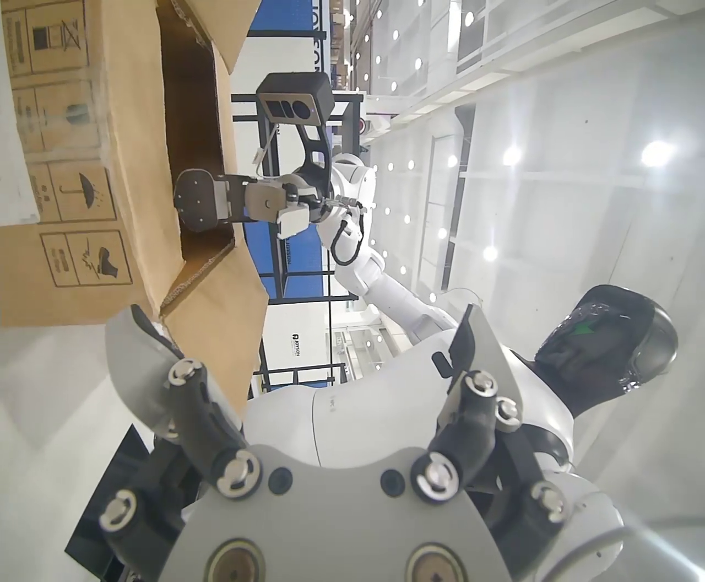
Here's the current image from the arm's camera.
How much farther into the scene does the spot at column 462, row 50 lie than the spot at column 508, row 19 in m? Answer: Approximately 0.82 metres.
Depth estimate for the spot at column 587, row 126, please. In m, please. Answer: Approximately 3.44 metres.
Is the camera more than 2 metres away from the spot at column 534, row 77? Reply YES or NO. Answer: YES.
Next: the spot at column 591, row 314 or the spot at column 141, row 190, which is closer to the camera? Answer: The spot at column 141, row 190.
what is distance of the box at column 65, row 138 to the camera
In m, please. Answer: Approximately 0.13 metres.
